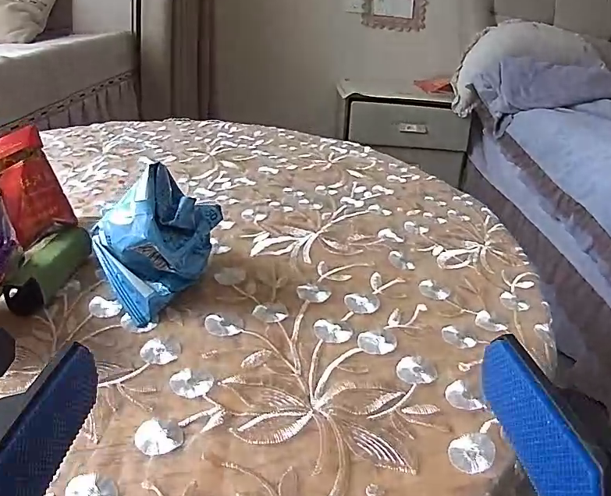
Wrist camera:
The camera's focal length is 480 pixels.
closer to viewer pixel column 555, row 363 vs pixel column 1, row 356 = pixel column 1, row 356
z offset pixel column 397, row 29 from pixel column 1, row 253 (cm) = 157.4
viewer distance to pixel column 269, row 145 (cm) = 64.3
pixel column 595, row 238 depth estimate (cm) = 90.9
